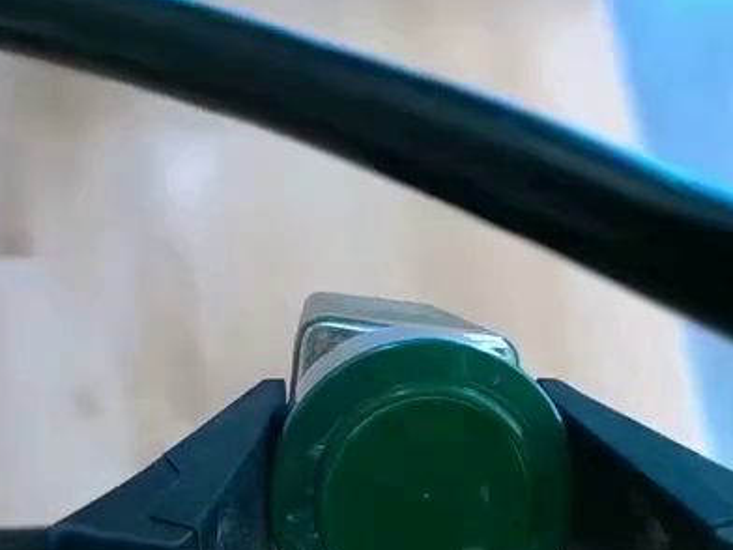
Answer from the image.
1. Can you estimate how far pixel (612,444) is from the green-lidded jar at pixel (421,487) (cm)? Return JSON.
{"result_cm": 2.6}
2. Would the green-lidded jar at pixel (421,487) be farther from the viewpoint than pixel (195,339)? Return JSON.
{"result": false}
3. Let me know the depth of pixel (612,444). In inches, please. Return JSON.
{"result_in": 3.0}
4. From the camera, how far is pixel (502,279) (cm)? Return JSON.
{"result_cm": 41.7}
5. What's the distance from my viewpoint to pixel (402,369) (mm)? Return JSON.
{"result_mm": 84}
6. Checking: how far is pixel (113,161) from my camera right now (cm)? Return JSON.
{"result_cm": 38.6}
